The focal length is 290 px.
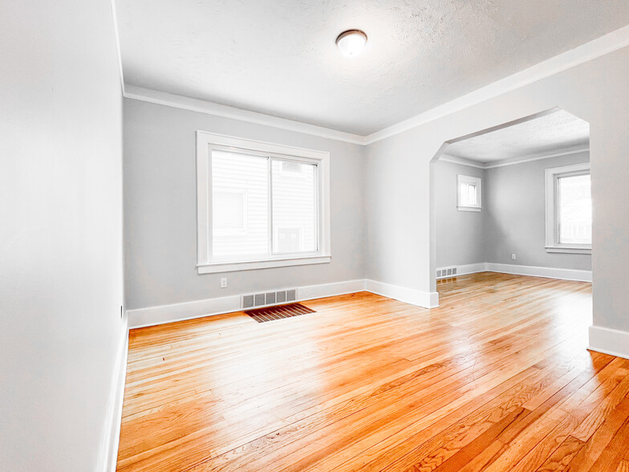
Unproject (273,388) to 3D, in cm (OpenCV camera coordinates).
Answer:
(-27, 100, 189)

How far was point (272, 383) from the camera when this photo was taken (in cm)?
196

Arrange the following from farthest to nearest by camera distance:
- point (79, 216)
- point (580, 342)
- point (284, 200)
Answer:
point (284, 200) → point (580, 342) → point (79, 216)

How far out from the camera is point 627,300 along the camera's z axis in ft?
7.44

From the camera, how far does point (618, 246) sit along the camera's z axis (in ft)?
7.61

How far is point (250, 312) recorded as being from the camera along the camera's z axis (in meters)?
3.60

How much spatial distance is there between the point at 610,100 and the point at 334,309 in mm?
3255

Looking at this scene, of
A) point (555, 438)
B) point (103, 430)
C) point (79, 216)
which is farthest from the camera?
point (555, 438)

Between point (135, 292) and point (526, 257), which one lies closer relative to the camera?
point (135, 292)

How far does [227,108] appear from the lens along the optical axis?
359 cm

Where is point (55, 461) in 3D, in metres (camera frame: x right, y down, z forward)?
(-0.49, 0.43, 0.55)

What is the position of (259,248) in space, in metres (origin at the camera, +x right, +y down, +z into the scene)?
(-0.74, 0.17, 3.92)

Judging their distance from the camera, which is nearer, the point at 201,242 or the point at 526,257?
the point at 201,242

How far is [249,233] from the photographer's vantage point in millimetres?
3842

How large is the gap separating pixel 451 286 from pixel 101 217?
524 centimetres

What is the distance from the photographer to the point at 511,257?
6629 mm

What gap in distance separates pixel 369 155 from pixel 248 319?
3173 millimetres

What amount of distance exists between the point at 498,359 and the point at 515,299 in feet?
7.78

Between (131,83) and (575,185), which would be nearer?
(131,83)

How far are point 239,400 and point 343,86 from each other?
3.03 m

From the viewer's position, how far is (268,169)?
3975mm

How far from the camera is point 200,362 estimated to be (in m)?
2.28

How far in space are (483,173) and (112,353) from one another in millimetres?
7852
